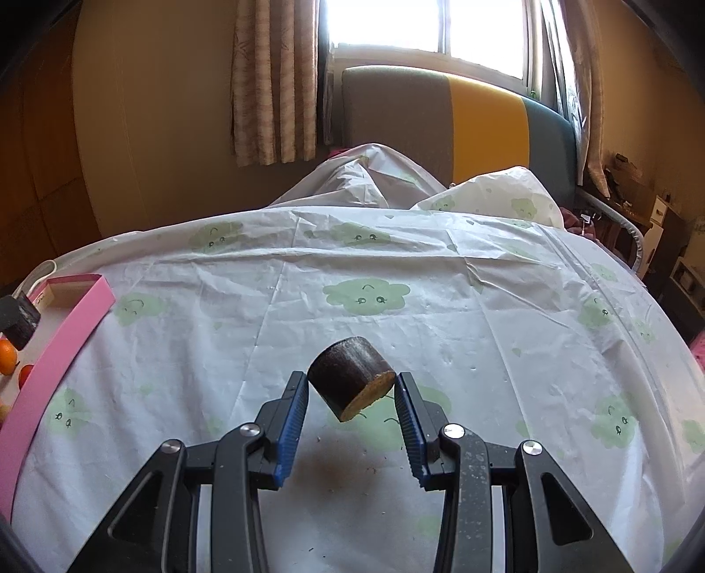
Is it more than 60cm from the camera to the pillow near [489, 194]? no
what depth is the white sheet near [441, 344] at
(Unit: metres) approx. 0.174m
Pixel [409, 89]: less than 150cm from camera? yes
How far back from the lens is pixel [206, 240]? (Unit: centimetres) approx. 27.2cm
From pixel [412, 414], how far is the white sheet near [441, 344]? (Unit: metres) approx. 0.093m
